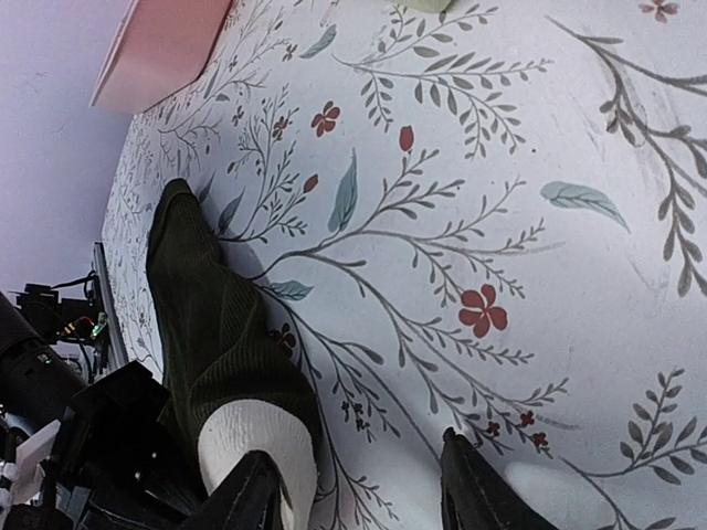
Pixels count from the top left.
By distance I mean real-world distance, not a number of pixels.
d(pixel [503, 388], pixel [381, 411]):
0.042 m.
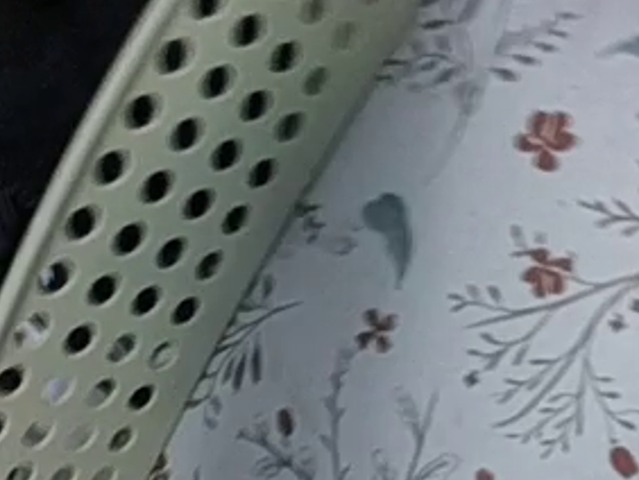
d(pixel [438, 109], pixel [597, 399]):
0.093 m.
